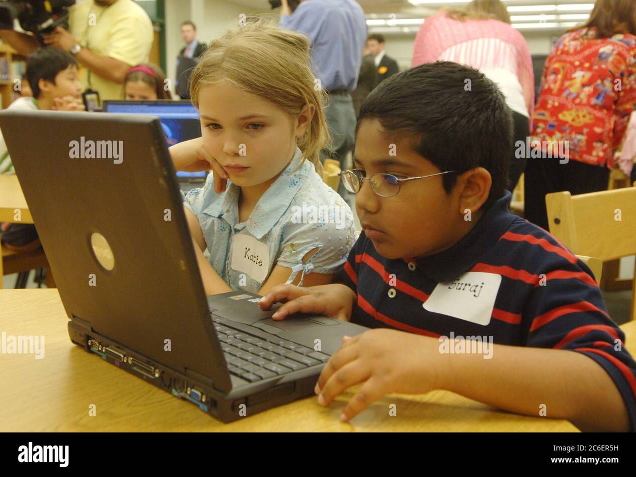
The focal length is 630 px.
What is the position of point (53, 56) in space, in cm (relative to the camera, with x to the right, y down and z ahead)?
(-116, -80, 279)

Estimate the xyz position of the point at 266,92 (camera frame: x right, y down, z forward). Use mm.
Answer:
(-91, -257, 1115)

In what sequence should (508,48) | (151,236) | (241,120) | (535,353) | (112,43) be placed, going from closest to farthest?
(151,236), (535,353), (241,120), (508,48), (112,43)

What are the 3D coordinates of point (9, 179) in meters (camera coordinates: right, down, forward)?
(-1.13, -0.21, 2.32)

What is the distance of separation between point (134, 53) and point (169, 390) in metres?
2.54

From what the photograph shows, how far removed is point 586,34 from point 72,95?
2.21 m

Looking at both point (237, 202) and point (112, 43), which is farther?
point (112, 43)

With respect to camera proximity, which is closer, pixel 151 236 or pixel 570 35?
pixel 151 236

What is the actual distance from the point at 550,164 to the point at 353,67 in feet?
3.18

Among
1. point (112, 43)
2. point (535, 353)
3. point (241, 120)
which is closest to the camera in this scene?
point (535, 353)

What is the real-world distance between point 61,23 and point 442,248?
2.42m

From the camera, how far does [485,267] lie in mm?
828

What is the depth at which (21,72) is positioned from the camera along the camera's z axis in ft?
20.2

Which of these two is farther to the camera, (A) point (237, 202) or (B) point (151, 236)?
(A) point (237, 202)

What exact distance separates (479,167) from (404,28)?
13279mm

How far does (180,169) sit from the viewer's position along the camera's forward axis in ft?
4.19

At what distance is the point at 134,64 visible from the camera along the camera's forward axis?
9.50ft

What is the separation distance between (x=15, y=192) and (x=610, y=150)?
2094mm

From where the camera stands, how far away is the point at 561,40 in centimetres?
240

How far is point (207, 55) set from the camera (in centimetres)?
118

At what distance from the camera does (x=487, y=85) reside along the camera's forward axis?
0.92 m

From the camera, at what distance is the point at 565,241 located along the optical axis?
1120 millimetres

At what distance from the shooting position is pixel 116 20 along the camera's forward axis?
276cm
